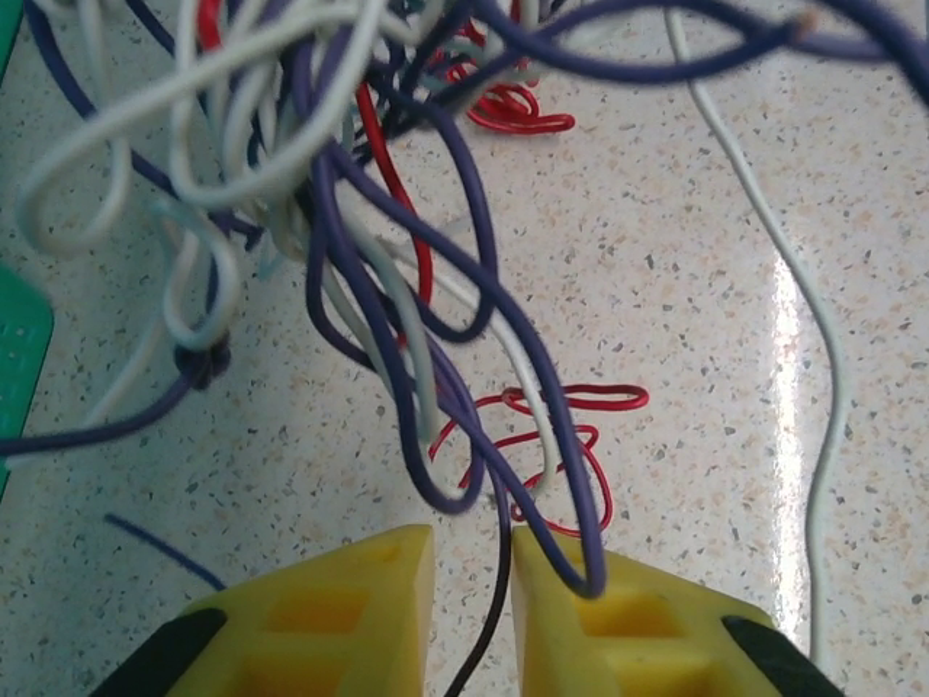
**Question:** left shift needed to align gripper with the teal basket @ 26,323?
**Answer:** yep

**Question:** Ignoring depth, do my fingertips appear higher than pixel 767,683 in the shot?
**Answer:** yep

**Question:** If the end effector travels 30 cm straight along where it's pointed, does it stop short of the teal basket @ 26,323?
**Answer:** nope

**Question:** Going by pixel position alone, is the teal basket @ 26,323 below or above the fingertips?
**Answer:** above

